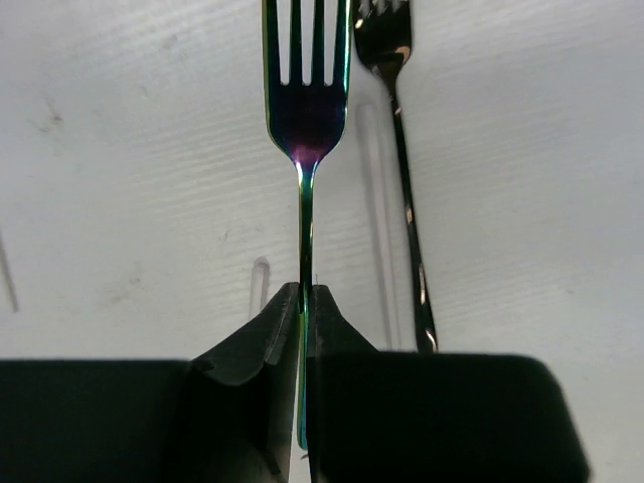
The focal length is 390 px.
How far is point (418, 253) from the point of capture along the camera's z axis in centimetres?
19.6

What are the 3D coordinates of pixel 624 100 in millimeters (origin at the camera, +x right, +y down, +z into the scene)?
(132, -64, 168)

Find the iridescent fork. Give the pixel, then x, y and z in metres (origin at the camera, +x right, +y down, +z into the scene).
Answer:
(306, 111), at (-0.004, -0.040, 0.116)

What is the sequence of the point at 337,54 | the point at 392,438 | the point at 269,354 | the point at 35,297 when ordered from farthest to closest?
the point at 35,297
the point at 337,54
the point at 269,354
the point at 392,438

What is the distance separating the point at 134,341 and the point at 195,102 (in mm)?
134

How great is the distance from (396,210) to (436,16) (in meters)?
0.08

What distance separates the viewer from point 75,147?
0.17 meters

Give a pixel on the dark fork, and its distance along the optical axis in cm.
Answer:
(407, 201), 18.5 cm

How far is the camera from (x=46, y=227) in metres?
0.19

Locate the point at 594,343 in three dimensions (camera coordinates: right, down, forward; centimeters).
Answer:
(16.0, 5.6, 22.5)

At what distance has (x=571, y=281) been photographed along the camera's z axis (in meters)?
0.21

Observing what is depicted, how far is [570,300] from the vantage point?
21.2 centimetres

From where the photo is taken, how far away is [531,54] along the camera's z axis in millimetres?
159

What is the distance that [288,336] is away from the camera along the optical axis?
0.10m

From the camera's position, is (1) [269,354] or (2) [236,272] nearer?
(1) [269,354]

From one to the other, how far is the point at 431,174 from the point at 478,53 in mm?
52

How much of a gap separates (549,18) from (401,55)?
60 mm

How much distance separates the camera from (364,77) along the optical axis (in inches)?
6.34
